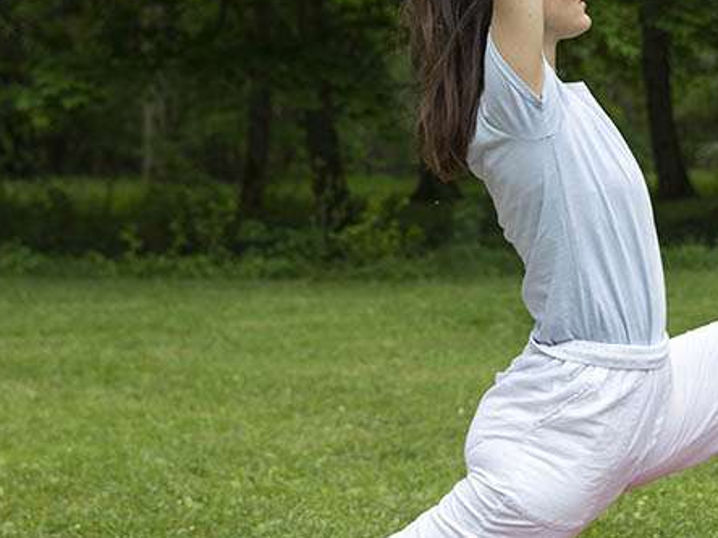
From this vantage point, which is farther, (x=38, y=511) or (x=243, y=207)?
(x=243, y=207)

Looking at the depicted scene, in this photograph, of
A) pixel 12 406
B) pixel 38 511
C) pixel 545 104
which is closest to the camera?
pixel 545 104

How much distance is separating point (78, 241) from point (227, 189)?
1.73m

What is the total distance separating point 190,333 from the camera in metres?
10.3

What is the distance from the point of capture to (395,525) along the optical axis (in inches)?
207

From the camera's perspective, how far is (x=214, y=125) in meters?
19.1

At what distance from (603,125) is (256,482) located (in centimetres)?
286

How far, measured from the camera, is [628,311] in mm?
3486

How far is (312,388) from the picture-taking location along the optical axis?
8.13 meters

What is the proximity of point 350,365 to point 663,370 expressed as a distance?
5377 millimetres

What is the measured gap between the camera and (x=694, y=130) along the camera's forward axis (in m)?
20.8

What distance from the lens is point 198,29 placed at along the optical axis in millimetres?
16179

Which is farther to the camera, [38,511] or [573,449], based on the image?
[38,511]

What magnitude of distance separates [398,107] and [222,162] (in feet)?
25.1

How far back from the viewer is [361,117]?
1459cm

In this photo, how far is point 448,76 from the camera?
11.3 feet

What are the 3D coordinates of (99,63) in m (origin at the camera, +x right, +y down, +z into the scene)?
(-2.36, -1.88, 14.57)

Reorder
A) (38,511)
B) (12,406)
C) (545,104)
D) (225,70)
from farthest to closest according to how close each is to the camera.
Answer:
(225,70)
(12,406)
(38,511)
(545,104)

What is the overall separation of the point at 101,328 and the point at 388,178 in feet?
41.5

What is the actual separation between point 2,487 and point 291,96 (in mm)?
8882

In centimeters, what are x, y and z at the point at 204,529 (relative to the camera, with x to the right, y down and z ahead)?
(-50, 86, 531)

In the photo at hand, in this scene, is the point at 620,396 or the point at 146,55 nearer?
the point at 620,396

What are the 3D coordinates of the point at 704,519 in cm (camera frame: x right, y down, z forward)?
(113, 82, 514)
